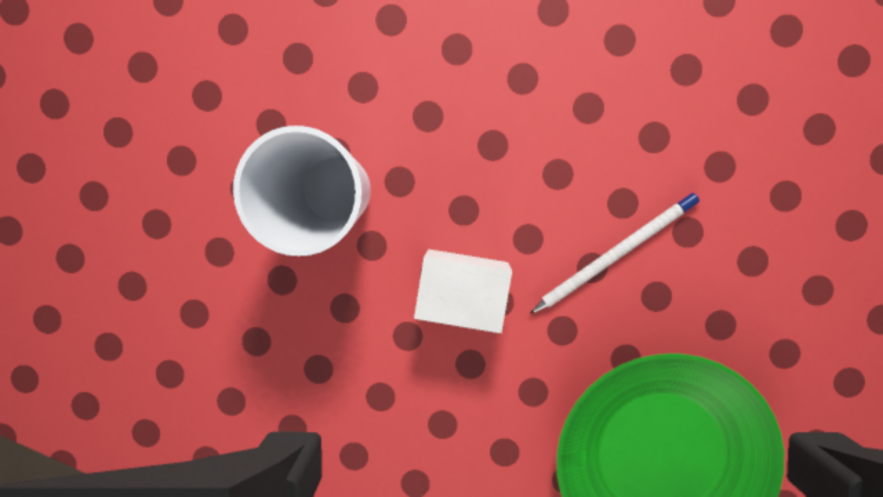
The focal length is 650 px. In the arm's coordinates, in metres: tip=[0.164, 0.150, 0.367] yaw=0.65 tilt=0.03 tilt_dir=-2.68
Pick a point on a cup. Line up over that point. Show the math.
Cup: at (300, 191)
Spot straight below the gripper: (492, 259)
Gap right in the picture ≈ -0.130 m
Gap up in the picture ≈ 0.046 m
Picture right, in the arm's axes = (cos(yaw), sin(yaw)) = (cos(0.65), sin(0.65)) = (0.796, 0.605)
Picture up, in the arm's axes = (-sin(yaw), cos(yaw)) = (-0.605, 0.796)
Move = gap right × picture right + gap up × picture up = -0.130 × (0.796, 0.605) + 0.046 × (-0.605, 0.796) = (-0.131, -0.042) m
Goal = tip + move = (0.164, 0.150) + (-0.131, -0.042) = (0.033, 0.108) m
Length of the move = √((-0.131)² + (-0.042)²) = 0.138 m
Lined up before the move (within 0.02 m)? 0.138 ≥ 0.02, so no
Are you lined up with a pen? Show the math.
Pen: at (617, 251)
Spot straight below the gripper: (492, 259)
Gap right in the picture ≈ 0.083 m
Gap up in the picture ≈ 0.006 m
Picture right, in the arm's axes = (cos(yaw), sin(yaw)) = (cos(0.65), sin(0.65)) = (0.796, 0.605)
Picture up, in the arm's axes = (-sin(yaw), cos(yaw)) = (-0.605, 0.796)
Move = gap right × picture right + gap up × picture up = 0.083 × (0.796, 0.605) + 0.006 × (-0.605, 0.796) = (0.062, 0.055) m
Goal = tip + move = (0.164, 0.150) + (0.062, 0.055) = (0.226, 0.205) m
Length of the move = √(0.062² + 0.055²) = 0.083 m
Lined up (within 0.02 m)? 0.083 ≥ 0.02, so no
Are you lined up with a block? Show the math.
Block: at (464, 290)
Spot straight below the gripper: (492, 259)
Gap right in the picture ≈ -0.019 m
Gap up in the picture ≈ -0.015 m
Picture right, in the arm's axes = (cos(yaw), sin(yaw)) = (cos(0.65), sin(0.65)) = (0.796, 0.605)
Picture up, in the arm's axes = (-sin(yaw), cos(yaw)) = (-0.605, 0.796)
Move = gap right × picture right + gap up × picture up = -0.019 × (0.796, 0.605) + (-0.015) × (-0.605, 0.796) = (-0.006, -0.023) m
Goal = tip + move = (0.164, 0.150) + (-0.006, -0.023) = (0.158, 0.127) m
Length of the move = √((-0.006)² + (-0.023)²) = 0.024 m
Lined up (within 0.02 m)? 0.024 ≥ 0.02, so no
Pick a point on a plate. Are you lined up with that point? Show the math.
Plate: at (671, 434)
Spot straight below the gripper: (492, 259)
Gap right in the picture ≈ 0.124 m
Gap up in the picture ≈ -0.121 m
Picture right, in the arm's axes = (cos(yaw), sin(yaw)) = (cos(0.65), sin(0.65)) = (0.796, 0.605)
Picture up, in the arm's axes = (-sin(yaw), cos(yaw)) = (-0.605, 0.796)
Move = gap right × picture right + gap up × picture up = 0.124 × (0.796, 0.605) + (-0.121) × (-0.605, 0.796) = (0.172, -0.021) m
Goal = tip + move = (0.164, 0.150) + (0.172, -0.021) = (0.336, 0.129) m
Length of the move = √(0.172² + (-0.021)²) = 0.173 m
Lined up (within 0.02 m)? 0.173 ≥ 0.02, so no
